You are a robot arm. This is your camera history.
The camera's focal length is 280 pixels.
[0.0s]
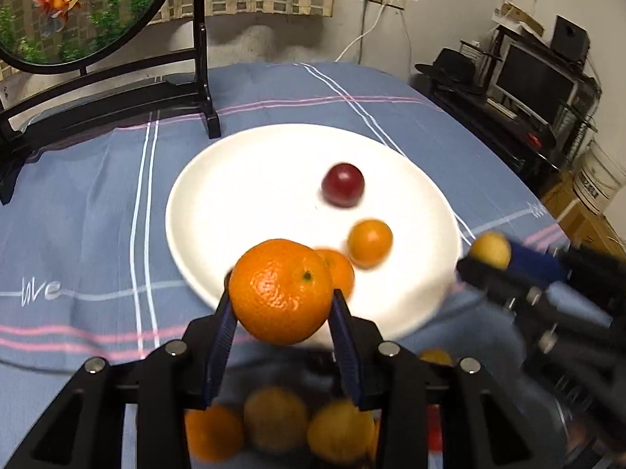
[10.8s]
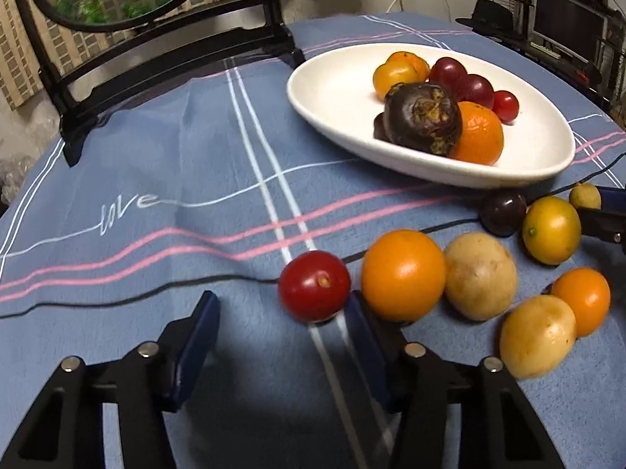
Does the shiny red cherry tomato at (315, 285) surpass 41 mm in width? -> No
